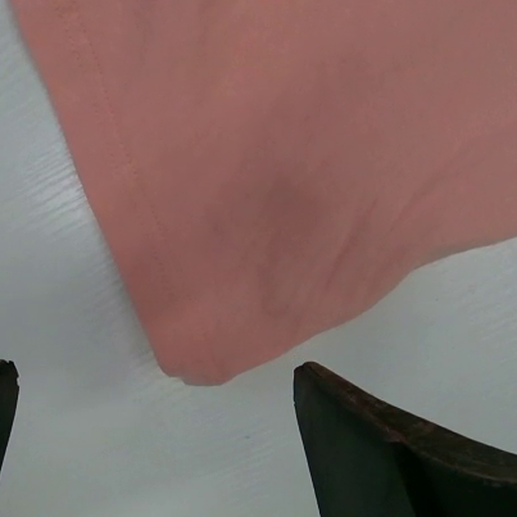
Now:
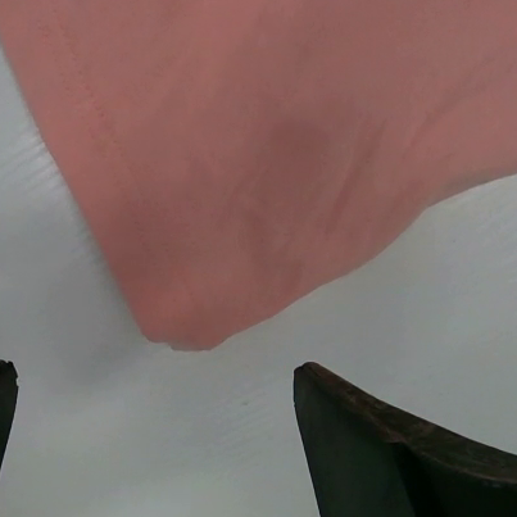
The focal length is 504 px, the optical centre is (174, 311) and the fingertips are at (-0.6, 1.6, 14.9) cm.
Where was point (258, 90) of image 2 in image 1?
[271, 166]
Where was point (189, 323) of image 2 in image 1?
[201, 359]
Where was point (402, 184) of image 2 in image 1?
[391, 249]
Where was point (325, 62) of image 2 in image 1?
[328, 146]
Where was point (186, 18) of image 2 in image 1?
[214, 103]
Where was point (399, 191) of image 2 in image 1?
[389, 255]
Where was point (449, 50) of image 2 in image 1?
[432, 142]
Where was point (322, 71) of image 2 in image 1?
[326, 153]
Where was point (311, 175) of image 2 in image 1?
[313, 238]
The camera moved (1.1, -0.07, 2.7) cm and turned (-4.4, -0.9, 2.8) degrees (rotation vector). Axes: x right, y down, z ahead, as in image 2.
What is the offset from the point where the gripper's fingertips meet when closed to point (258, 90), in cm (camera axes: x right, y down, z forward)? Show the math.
Match in image 1: (271, 166)
Lens distortion: small
Corrected for the turn = (271, 166) rotated by (4.4, 0.9, -2.8) degrees = (273, 118)
Shift in y = 118 - 90 = 28 px
Pixels from centre = 118 - 311 = -193 px
Depth = (focal length × move down - pixels from centre × move ahead) / shift = (504 × (-0.07) - (-193) × 2.7) / 28 = (-35.28 - (-521.1)) / 28 = 485.82 / 28 = 17.4 cm
Right of the camera = (x - centre x) × depth / focal length = (258 - 174) × 17.4 / 504 = 2.9 cm
Down from the camera = (y - centre y) × depth / focal length = (90 - 311) × 17.4 / 504 = -7.6 cm
Offset = (right, down, depth) - fingertips = (2.9, -7.6, 17.4) - (-0.6, 1.6, 14.9) = (3.5, -9.2, 2.5) cm
Between the fingers? no
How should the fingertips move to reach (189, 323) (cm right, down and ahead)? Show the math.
Match in image 1: (201, 359)
Lens distortion: small
Corrected for the turn = (201, 359) rotated by (4.4, 0.9, -2.8) degrees = (210, 319)
Shift in x = 210 - 189 = 21 px
Pixels from centre = 210 - 174 = 36 px
Depth = (focal length × move right - pixels from centre × move ahead) / shift = (504 × 1.1 - 36 × 2.7) / 21 = (554.4 - 97.2) / 21 = 457.2 / 21 = 21.8 cm
Right of the camera = (x - centre x) × depth / focal length = (189 - 174) × 21.8 / 504 = 0.6 cm
Down from the camera = (y - centre y) × depth / focal length = (323 - 311) × 21.8 / 504 = 0.5 cm
Offset = (right, down, depth) - fingertips = (0.6, 0.5, 21.8) - (-0.6, 1.6, 14.9) = (1.2, -1.1, 6.9) cm
Between the fingers? no
